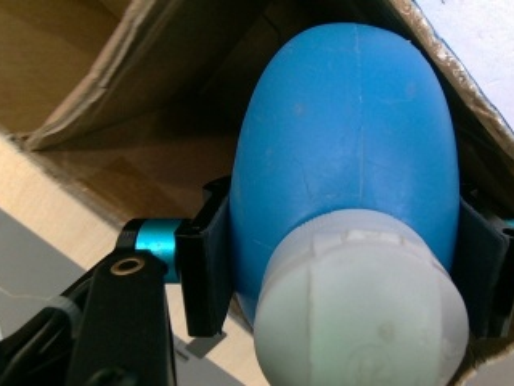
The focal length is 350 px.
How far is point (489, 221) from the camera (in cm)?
8.2
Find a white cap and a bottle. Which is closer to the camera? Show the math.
White cap: pixel (360, 324), depth ~ 5.4 cm
Bottle: pixel (344, 190), depth ~ 7.7 cm
Depths: 5.4 < 7.7
Closer to the camera: white cap
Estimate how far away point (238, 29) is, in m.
0.208
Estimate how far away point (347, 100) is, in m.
0.082
